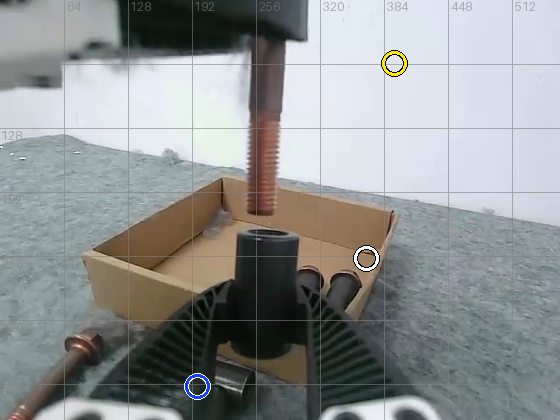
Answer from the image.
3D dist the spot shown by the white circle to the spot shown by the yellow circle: 8 inches
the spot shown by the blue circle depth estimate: 3 inches
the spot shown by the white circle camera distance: 12 inches
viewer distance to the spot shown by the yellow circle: 15 inches
